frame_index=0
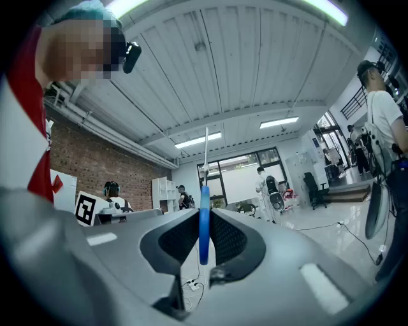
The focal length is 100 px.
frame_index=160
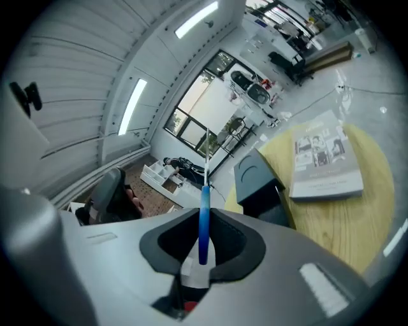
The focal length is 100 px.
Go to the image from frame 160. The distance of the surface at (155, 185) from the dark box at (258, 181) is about 9 feet.
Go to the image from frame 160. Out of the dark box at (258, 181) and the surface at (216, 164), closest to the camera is the dark box at (258, 181).
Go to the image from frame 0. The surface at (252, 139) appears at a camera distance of 11 feet.
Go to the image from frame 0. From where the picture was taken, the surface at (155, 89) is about 4 feet away.
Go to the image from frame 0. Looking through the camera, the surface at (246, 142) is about 12 feet away.
